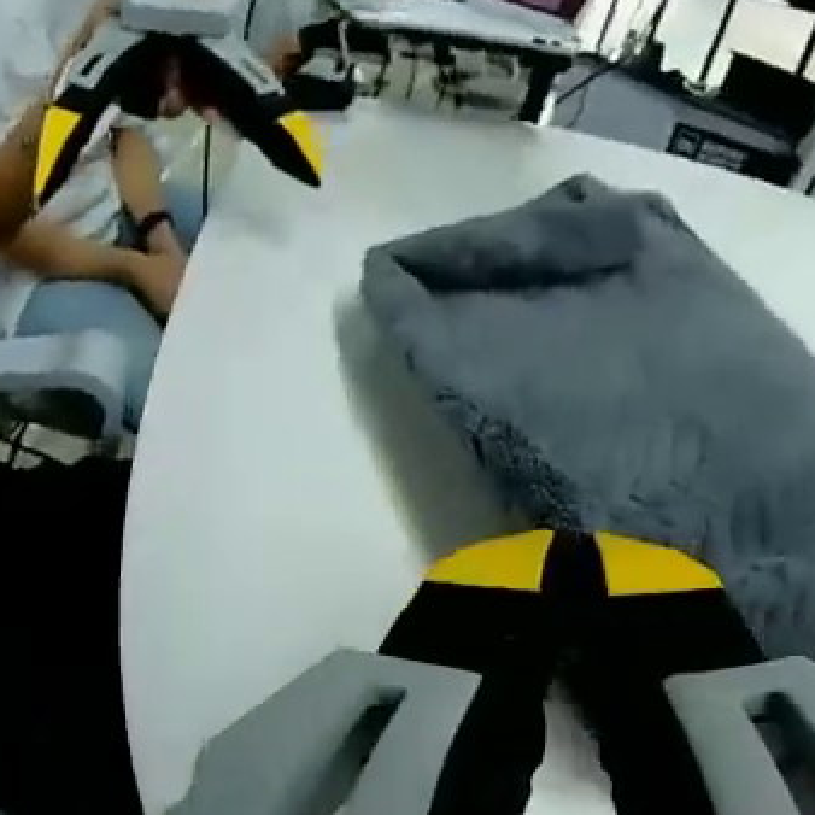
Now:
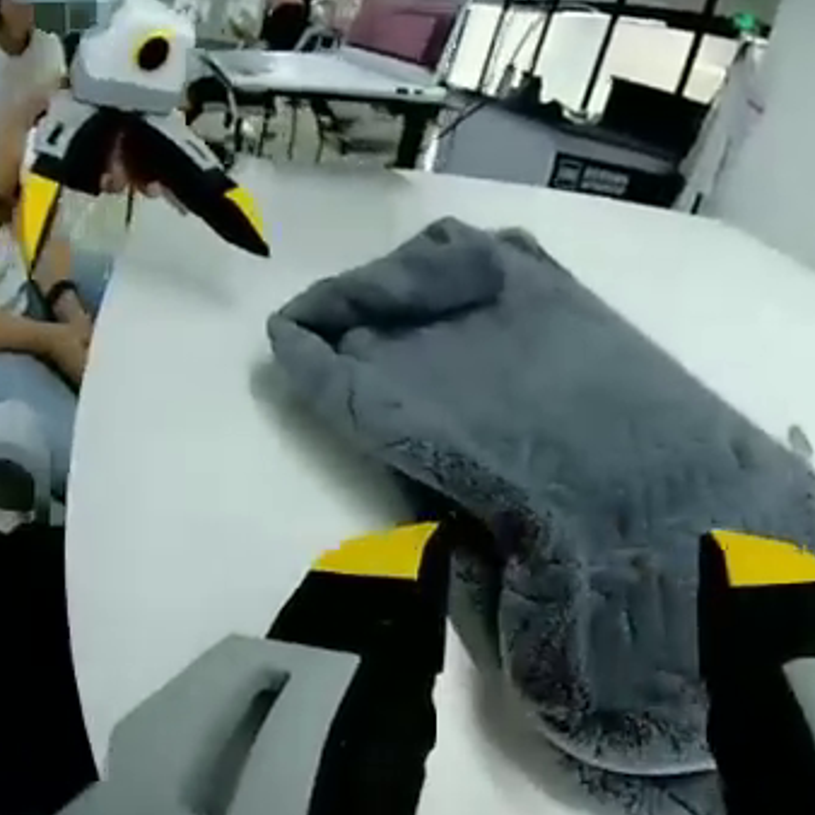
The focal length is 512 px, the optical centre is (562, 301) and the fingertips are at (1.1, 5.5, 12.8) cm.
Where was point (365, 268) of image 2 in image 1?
[491, 219]
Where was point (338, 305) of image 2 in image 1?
[458, 255]
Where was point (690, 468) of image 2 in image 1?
out of view
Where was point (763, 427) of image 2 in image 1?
out of view
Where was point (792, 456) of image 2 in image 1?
out of view
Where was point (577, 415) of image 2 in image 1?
[714, 401]
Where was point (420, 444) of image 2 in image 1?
[532, 419]
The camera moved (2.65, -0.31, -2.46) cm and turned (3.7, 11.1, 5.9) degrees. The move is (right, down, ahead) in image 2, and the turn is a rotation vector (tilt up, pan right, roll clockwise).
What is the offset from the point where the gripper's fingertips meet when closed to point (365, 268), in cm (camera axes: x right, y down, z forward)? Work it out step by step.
In image 1: (491, 219)
Lens distortion: too large to triangulate
Estimated depth ≈ 29.7 cm
Right of the camera ≈ -12.1 cm
Down from the camera ≈ -2.0 cm
Offset = (right, down, depth) − fingertips = (-12.1, -2.0, 29.7) − (1.1, 5.5, 12.8) = (-13.2, -7.5, 16.9) cm
Between the fingers? no
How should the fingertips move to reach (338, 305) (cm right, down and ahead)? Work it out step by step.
In image 1: (458, 255)
Lens distortion: too large to triangulate
Estimated depth ≈ 27.1 cm
Right of the camera ≈ -12.7 cm
Down from the camera ≈ 0.2 cm
Offset = (right, down, depth) − fingertips = (-12.7, 0.2, 27.1) − (1.1, 5.5, 12.8) = (-13.8, -5.3, 14.3) cm
Between the fingers? no
